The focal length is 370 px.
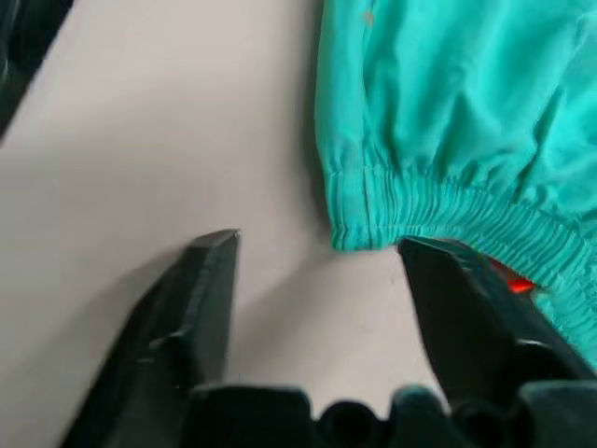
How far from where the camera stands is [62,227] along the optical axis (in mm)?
84

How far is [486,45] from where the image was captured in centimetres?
11.1

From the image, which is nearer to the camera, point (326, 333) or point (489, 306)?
point (489, 306)

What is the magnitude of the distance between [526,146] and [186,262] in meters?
0.115

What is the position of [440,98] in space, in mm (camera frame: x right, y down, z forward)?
(44, -37, 110)

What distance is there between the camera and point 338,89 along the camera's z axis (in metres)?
0.098

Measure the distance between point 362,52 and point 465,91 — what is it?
0.111 feet

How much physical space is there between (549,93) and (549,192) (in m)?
0.033

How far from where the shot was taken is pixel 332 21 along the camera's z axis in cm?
9.8

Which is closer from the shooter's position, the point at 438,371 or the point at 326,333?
the point at 438,371

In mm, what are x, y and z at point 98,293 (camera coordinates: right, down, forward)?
(-47, 17, 89)

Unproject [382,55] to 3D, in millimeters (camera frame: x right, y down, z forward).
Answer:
(25, -47, 104)

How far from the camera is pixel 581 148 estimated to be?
136 millimetres

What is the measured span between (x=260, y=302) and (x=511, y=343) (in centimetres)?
6.6

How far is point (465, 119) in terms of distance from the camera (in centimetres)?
11.2

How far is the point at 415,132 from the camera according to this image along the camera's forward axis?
110 millimetres

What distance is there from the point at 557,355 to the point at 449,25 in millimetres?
92

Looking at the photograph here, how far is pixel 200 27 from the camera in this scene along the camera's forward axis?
0.093m

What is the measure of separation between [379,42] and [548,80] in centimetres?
6.0

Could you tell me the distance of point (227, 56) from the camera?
9.7cm

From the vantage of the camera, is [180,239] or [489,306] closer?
[489,306]
